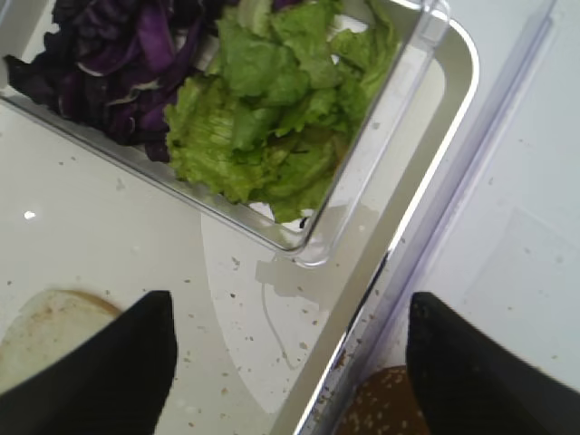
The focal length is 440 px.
Checking alignment with the sesame bun at x=383, y=408: does the arm go left or right? Answer in a sentence.

Relative to my fingers, the sesame bun at x=383, y=408 is on my right.

How far does the sesame bun at x=383, y=408 lie from the point of view of this shot (inches)? Roughly is fine. Answer in a sentence.

In camera coordinates, the sesame bun at x=383, y=408 has a depth of 7 in.

How much up or down, in end-effector terms, separates the jaws' aim from the sesame bun at x=383, y=408 (inches)? Roughly is fine. Answer in a sentence.

The TCP, moving up or down in the tool frame to center on the sesame bun at x=383, y=408, needs to go 3 in down.

